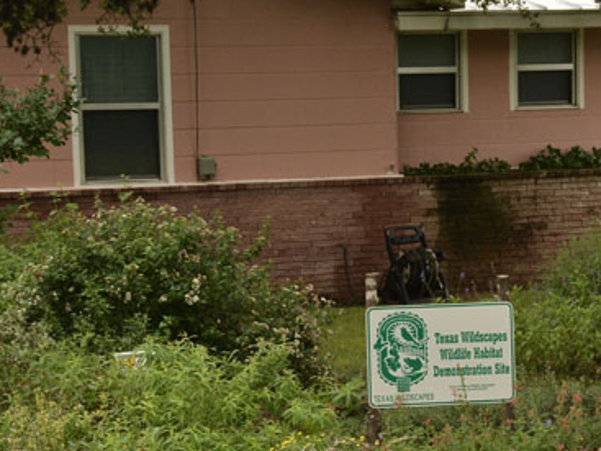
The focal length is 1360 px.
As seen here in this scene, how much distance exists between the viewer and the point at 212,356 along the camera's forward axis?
9.34 m

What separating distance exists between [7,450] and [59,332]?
2.34 metres

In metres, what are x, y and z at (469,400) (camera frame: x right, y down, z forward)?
(0.99, 1.03, 7.93)

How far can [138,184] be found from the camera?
617 inches

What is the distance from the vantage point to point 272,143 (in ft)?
53.2

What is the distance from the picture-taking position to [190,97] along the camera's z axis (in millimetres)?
15876

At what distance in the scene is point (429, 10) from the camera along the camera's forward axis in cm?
1711

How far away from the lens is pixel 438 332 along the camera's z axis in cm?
792

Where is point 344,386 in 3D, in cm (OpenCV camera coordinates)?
(31, 111, 942)

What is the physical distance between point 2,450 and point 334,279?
9.45 meters

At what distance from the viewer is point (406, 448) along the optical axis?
7.67 metres

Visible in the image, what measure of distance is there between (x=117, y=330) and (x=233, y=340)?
2.65ft

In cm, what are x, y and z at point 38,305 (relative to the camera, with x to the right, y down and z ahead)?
(-182, 56, 958)

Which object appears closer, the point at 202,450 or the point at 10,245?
the point at 202,450

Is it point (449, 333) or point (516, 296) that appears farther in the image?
point (516, 296)

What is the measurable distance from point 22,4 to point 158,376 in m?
6.68

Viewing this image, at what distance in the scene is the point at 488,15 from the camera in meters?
17.3

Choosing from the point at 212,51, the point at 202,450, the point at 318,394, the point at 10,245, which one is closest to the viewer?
the point at 202,450

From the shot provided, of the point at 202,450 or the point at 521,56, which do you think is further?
the point at 521,56

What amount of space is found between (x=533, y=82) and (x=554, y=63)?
16.2 inches

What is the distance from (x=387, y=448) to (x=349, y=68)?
940 cm

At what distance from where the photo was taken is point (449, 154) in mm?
17948

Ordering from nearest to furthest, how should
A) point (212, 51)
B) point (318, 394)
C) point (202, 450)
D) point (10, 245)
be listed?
point (202, 450)
point (318, 394)
point (10, 245)
point (212, 51)
